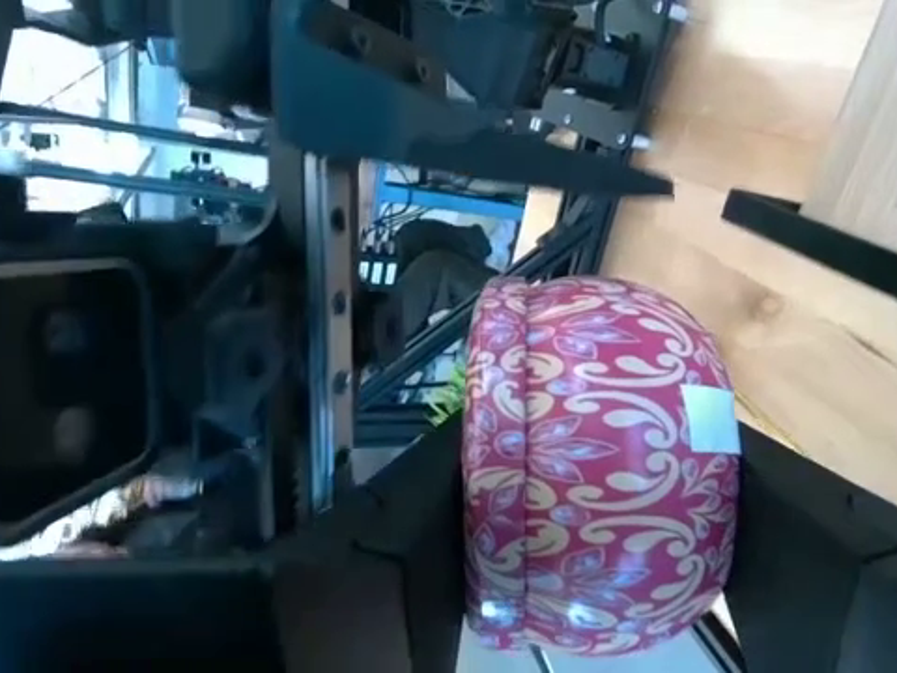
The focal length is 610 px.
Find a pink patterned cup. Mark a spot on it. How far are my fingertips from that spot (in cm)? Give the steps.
Where the fingertips would meet: pixel (596, 436), depth: about 10.9 cm
Pink patterned cup: pixel (600, 451), depth: about 7.6 cm
Forward = object depth - fingertip depth = 7.6 - 10.9 = -3.3 cm
Right of the fingertips: about -0.3 cm
Down from the fingertips: about -0.4 cm
Distance = sqrt(forward^2 + right^2 + down^2) = sqrt((-3.3)^2 + (-0.3)^2 + (-0.4)^2) = 3.3 cm
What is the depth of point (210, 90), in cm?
12.1
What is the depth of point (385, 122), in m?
0.122
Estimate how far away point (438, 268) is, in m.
2.156
